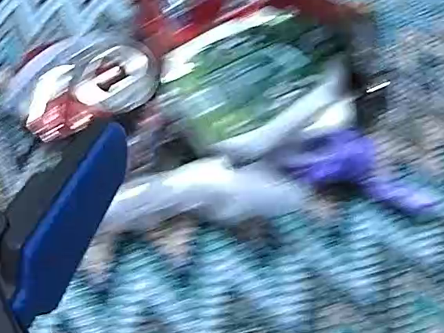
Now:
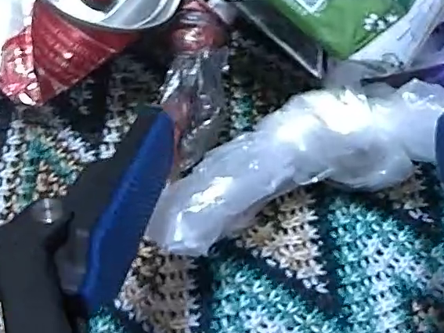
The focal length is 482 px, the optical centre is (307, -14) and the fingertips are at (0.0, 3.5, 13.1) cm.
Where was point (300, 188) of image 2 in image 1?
[184, 213]
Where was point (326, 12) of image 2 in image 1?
[207, 118]
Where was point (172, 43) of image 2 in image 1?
[141, 120]
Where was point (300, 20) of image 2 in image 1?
[191, 120]
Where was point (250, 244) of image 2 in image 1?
[151, 237]
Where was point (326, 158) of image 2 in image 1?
[199, 196]
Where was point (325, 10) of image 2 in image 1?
[207, 117]
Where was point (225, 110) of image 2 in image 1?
[161, 161]
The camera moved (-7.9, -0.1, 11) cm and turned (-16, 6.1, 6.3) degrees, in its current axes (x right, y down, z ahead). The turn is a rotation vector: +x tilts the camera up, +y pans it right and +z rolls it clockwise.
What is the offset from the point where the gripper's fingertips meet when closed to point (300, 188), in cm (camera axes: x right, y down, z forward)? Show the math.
Same point in image 1: (184, 213)
Lens distortion: too large to triangulate
Depth by eye ≈ 15.0 cm
Right of the camera ≈ -0.2 cm
Down from the camera ≈ 6.7 cm
Offset = (right, down, depth) - fingertips = (-0.2, 6.7, 15.0) - (0.0, 3.5, 13.1) = (-0.2, 3.2, 1.9) cm
Between the fingers? no
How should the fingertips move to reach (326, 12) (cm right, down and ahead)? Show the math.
Same point in image 1: (207, 118)
Lens distortion: small
With the camera's turn undone = (207, 118) rotated by (16, -6.1, -6.3) degrees = (165, -5)
Shift in x = 165 - 326 = -161 px
Pixels from centre = 165 - 307 = -142 px
Depth = (focal length * move right - pixels from centre * move ahead) / shift = (482 * (-7.9) - (-142) * 11) / (-161) = (-3807.8 - (-1562)) / (-161) = -2245.8 / (-161) = 13.9 cm
Right of the camera = (x - centre x) * depth / focal length = (326 - 307) * 13.9 / 482 = 0.5 cm
Down from the camera = (y - centre y) * depth / focal length = (12 - (-14)) * 13.9 / 482 = 0.7 cm
Offset = (right, down, depth) - fingertips = (0.5, 0.7, 13.9) - (0.0, 3.5, 13.1) = (0.5, -2.8, 0.8) cm
Between the fingers? no
